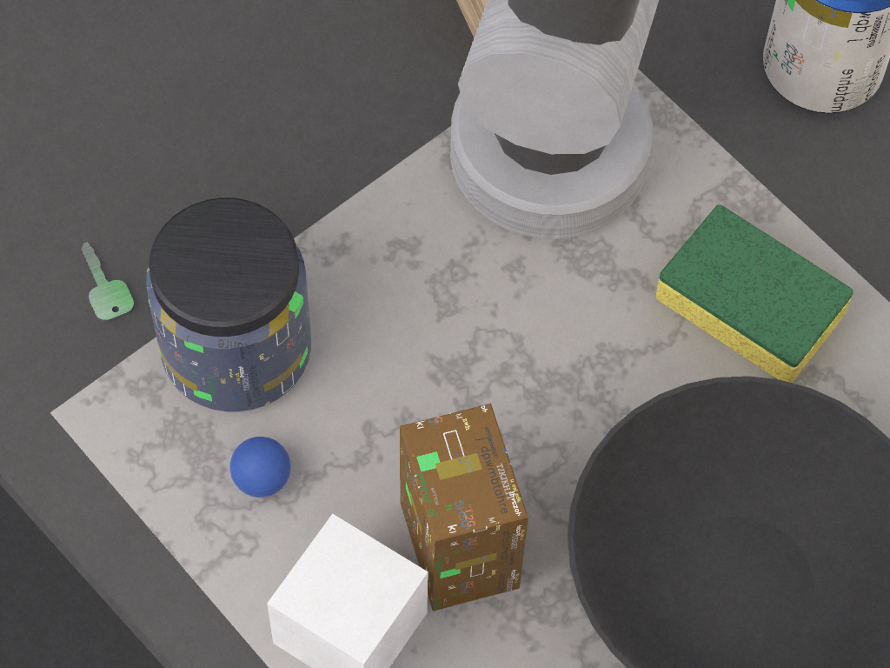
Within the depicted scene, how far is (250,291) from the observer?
1.146 metres

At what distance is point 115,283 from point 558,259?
256mm

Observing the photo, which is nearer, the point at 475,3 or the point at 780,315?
the point at 780,315

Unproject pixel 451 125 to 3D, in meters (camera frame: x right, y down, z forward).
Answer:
(0.004, -0.121, 1.281)

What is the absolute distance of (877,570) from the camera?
1.163 metres

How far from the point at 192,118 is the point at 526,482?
1.010 feet

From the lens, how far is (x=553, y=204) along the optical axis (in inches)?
49.30

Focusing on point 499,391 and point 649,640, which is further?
point 499,391

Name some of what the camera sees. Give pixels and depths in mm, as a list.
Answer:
- block [348, 601]: 1113 mm
- sponge [753, 294]: 1234 mm

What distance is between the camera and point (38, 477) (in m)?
1.207

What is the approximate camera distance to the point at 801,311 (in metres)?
1.230

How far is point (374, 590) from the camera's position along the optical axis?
43.93 inches

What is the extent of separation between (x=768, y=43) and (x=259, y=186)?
12.47 inches

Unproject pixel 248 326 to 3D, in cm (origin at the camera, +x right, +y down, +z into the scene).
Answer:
(-10.3, -0.4, 114.4)

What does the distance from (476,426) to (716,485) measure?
16.0 cm

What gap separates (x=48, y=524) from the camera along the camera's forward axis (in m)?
1.195

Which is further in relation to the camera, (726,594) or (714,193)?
(714,193)

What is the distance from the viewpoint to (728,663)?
45.55 inches
